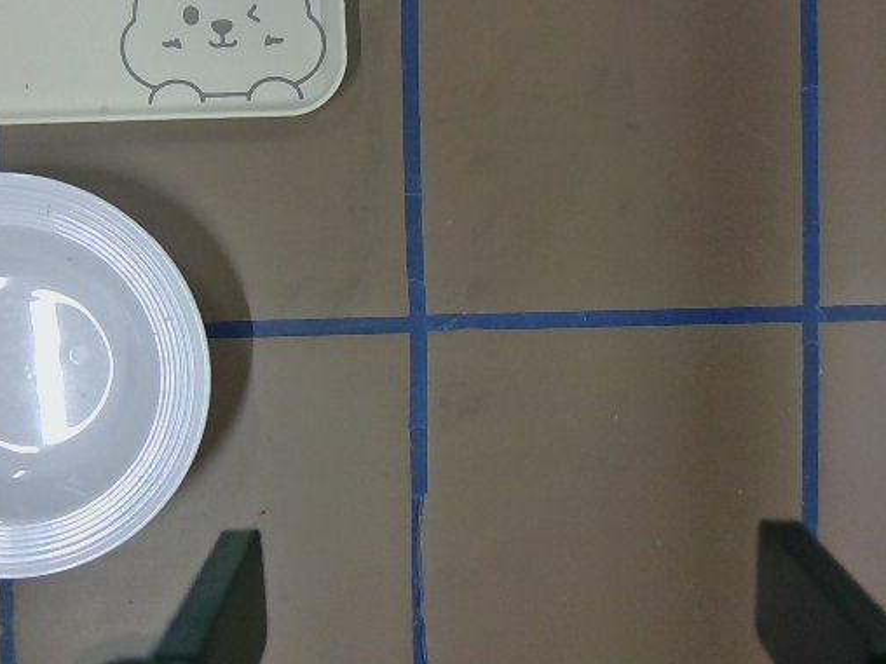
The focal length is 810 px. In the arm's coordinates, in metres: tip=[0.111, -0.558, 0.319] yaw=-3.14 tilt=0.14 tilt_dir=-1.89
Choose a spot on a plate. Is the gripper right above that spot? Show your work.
Plate: pixel (47, 347)
Where the gripper would land: (443, 360)
Error right in the picture ~ -0.228 m
Error up in the picture ~ 0.013 m
Picture right, in the arm's axes = (cos(yaw), sin(yaw)) = (cos(-3.14), sin(-3.14)) = (-1.000, -0.002)
Picture up, in the arm's axes = (-sin(yaw), cos(yaw)) = (0.002, -1.000)
Move = error right * picture right + error up * picture up = -0.228 * (-1.000, -0.002) + 0.013 * (0.002, -1.000) = (0.228, -0.013) m
Target = tip + move = (0.111, -0.558) + (0.228, -0.013) = (0.339, -0.571) m
Length of the move = sqrt(0.228**2 + (-0.013)**2) = 0.228 m
Lined up (within 0.02 m)? 0.228 >= 0.02, so no
